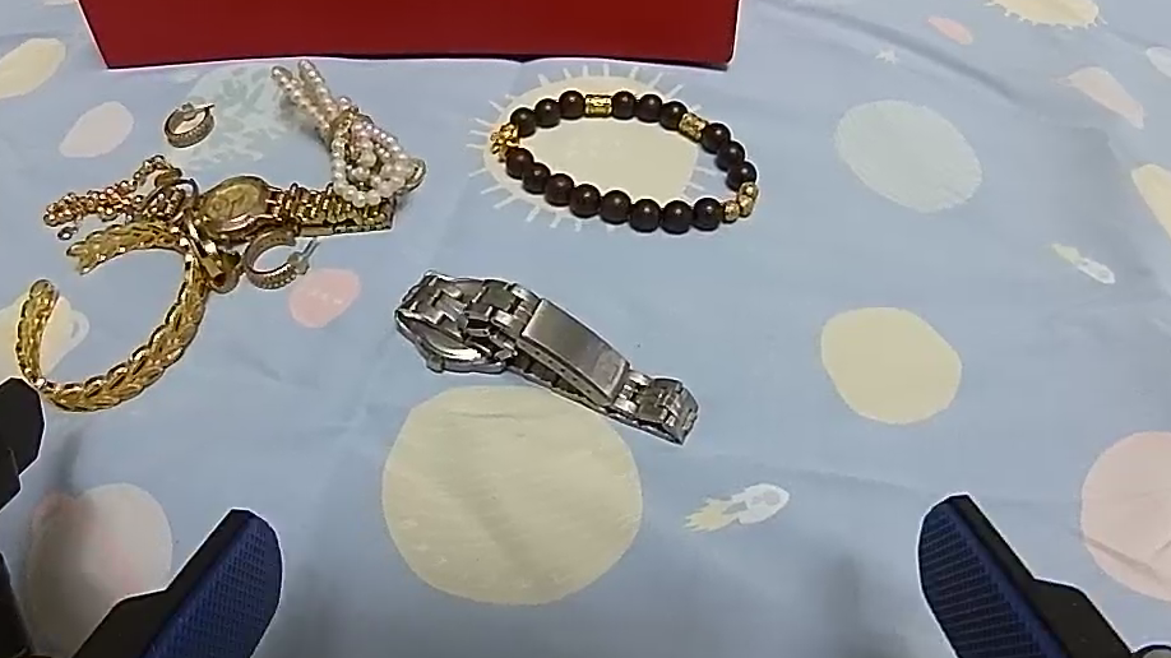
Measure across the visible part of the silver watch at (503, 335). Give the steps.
Real size: about 7.0 cm
Edge pixels: (400, 304), (690, 393)
Apparent size = sqrt((690 - 400)^2 + (393 - 304)^2) = 303 px
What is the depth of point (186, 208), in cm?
20.5
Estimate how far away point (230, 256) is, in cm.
19.7
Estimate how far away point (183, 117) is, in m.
0.236
